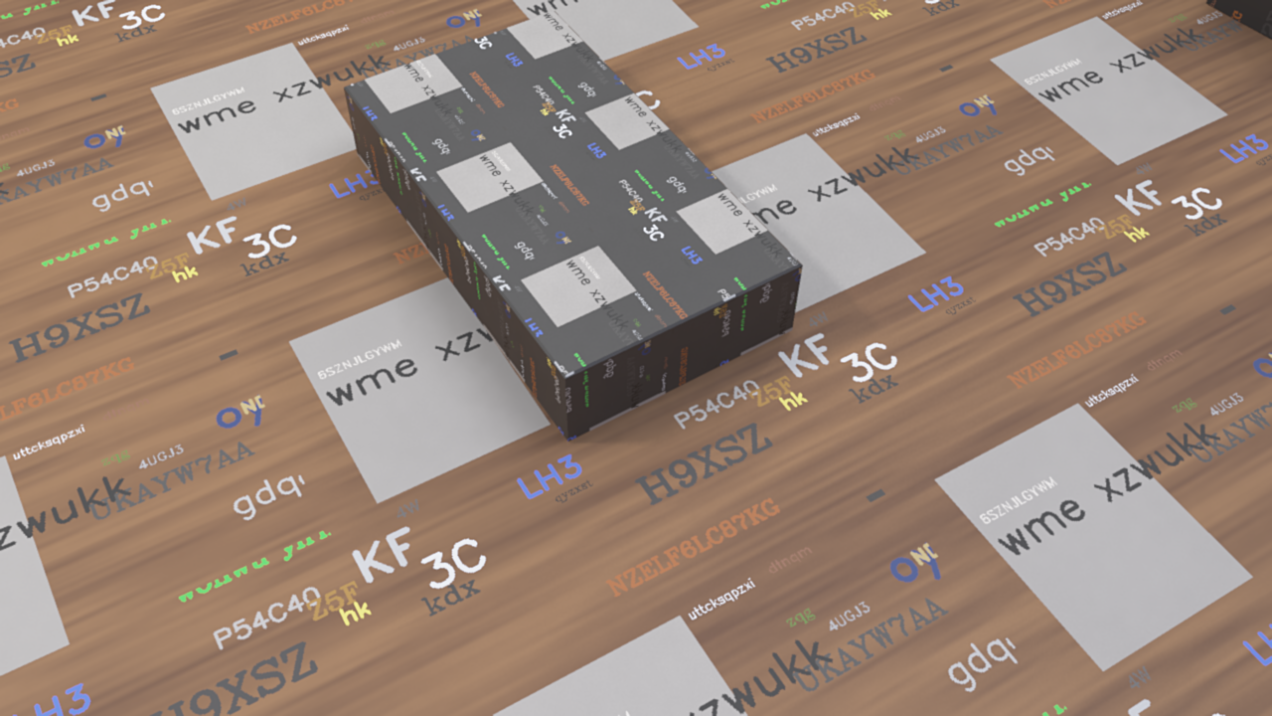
lens-to-box near <571, 220> distance	0.455 metres
lens-to-spot at pixel <647, 514> distance	0.420 metres
lens-to-spot at pixel <385, 64> distance	0.566 metres
